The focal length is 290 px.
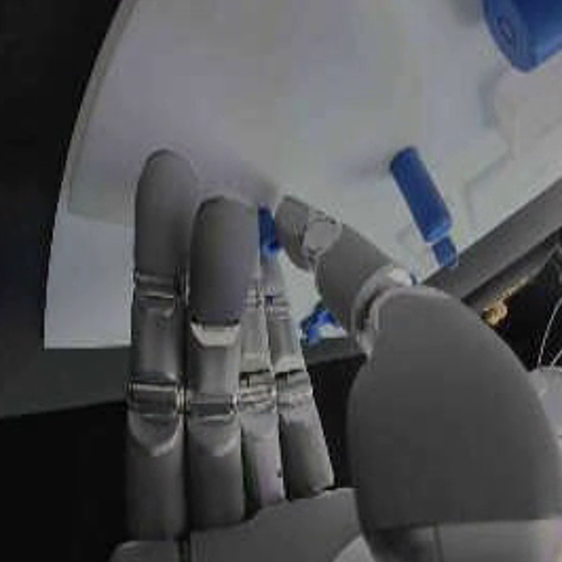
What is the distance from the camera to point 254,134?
106mm

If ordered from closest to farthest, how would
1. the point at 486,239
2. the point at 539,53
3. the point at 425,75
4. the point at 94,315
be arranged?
1. the point at 539,53
2. the point at 425,75
3. the point at 94,315
4. the point at 486,239

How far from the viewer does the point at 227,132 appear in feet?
0.330

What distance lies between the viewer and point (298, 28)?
7.9cm

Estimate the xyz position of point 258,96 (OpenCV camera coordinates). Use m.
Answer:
(-0.009, -0.052, 0.094)

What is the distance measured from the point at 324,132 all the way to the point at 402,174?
45 mm

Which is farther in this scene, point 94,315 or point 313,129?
point 94,315

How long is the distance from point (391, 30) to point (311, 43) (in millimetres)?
32

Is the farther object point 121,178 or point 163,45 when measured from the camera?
point 121,178

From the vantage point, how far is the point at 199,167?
10.8 cm

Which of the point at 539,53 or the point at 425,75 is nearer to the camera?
the point at 539,53

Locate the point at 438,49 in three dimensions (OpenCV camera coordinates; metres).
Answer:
(0.062, -0.083, 0.096)

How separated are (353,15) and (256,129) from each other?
1.88 inches

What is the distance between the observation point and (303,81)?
3.74 inches

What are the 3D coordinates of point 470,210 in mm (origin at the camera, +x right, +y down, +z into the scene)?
(181, -61, 235)

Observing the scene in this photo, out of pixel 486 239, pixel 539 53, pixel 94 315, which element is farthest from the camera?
pixel 486 239

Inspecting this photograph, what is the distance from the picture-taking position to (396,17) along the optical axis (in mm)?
84

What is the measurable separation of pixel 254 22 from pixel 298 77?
0.079 ft

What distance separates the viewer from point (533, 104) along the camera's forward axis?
0.434 feet

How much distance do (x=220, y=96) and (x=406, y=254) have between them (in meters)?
0.228

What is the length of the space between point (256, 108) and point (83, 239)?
8.6 cm

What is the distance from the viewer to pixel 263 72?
0.088m

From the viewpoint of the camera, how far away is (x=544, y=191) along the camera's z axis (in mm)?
272
